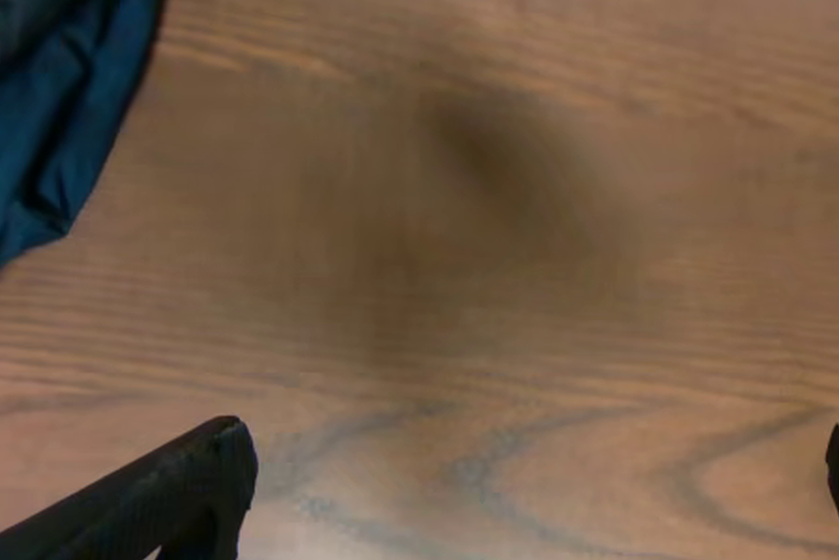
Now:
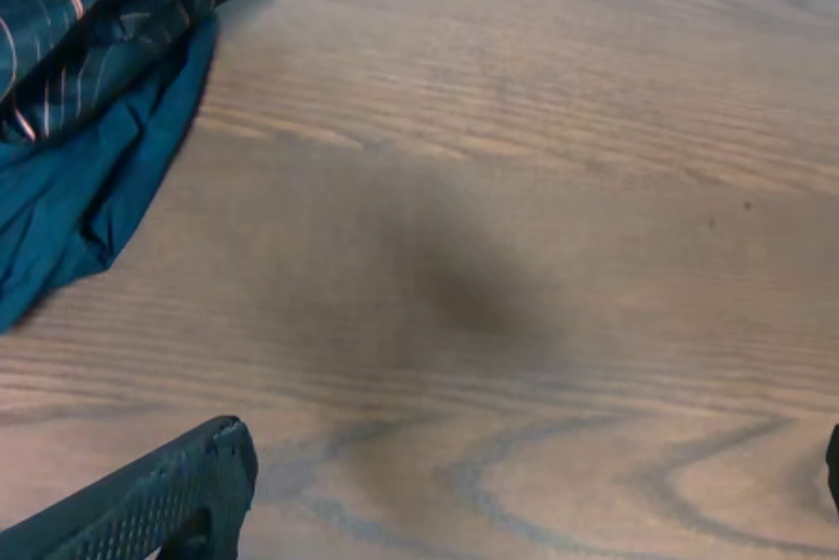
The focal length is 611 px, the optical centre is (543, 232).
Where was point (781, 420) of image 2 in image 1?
[820, 409]
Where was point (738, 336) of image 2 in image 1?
[780, 312]
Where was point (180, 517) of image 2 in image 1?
on the gripper
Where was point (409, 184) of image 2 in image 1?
[410, 128]
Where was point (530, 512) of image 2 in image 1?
[543, 511]
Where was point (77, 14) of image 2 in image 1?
out of view
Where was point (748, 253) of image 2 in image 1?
[798, 214]
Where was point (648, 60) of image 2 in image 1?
out of view
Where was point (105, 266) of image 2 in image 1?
[62, 233]
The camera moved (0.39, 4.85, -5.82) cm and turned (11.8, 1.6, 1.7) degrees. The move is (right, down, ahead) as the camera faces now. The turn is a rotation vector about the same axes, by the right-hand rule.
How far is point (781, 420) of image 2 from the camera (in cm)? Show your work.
Match in image 1: (820, 409)
Lens distortion: small
Corrected for the turn = (820, 409) rotated by (-11.8, -1.6, -1.7) degrees = (830, 544)
Shift in y = 544 - 420 = 124 px
Pixels from centre = 544 - 232 = 312 px
Depth = (focal length * move down - pixels from centre * move ahead) / shift = (611 * 4.85 - 312 * (-5.82)) / 124 = (2963.35 - (-1815.84)) / 124 = 4779.19 / 124 = 38.5 cm
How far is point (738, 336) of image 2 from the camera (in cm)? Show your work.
Match in image 1: (780, 312)
Lens distortion: small
Corrected for the turn = (780, 312) rotated by (-11.8, -1.6, -1.7) degrees = (776, 437)
Shift in y = 437 - 336 = 101 px
Pixels from centre = 437 - 232 = 205 px
Depth = (focal length * move down - pixels from centre * move ahead) / shift = (611 * 4.85 - 205 * (-5.82)) / 101 = (2963.35 - (-1193.1)) / 101 = 4156.45 / 101 = 41.2 cm
